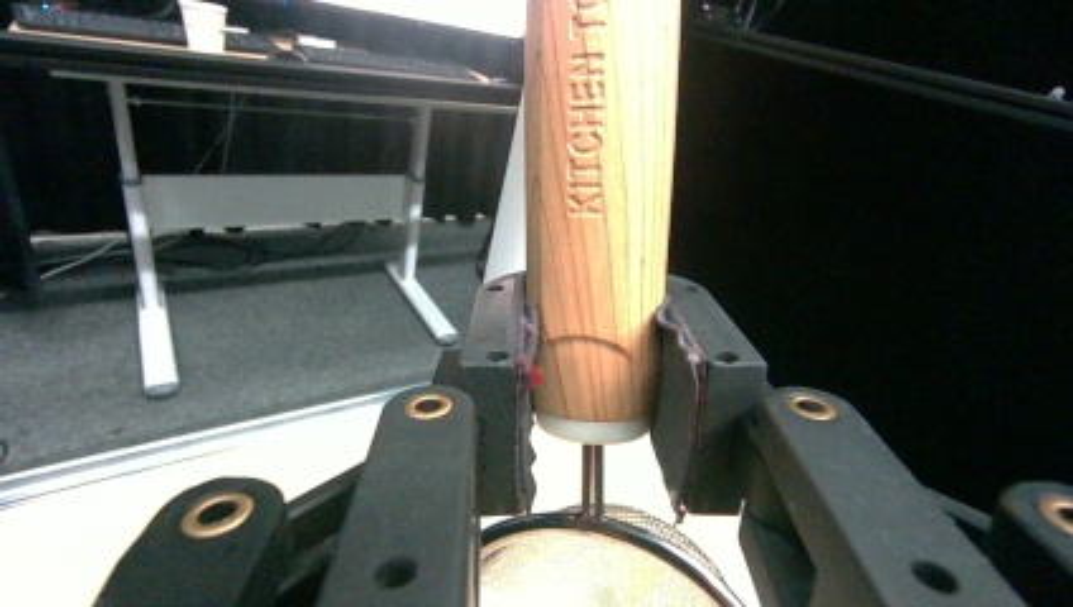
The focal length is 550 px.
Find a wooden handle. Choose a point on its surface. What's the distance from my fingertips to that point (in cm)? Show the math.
Where the fingertips would meet: pixel (585, 313), depth ≈ 11.2 cm
Wooden handle: pixel (601, 44), depth ≈ 8.4 cm
Ahead = object depth - fingertip depth = 8.4 - 11.2 = -2.8 cm
Right of the fingertips ≈ 0.0 cm
Down from the fingertips ≈ -4.2 cm
Distance = √(ahead² + right² + down²) = √((-2.8)² + 0.0² + (-4.2)²) = 5.0 cm
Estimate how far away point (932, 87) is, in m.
0.830
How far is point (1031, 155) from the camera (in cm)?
76.7
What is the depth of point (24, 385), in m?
1.201
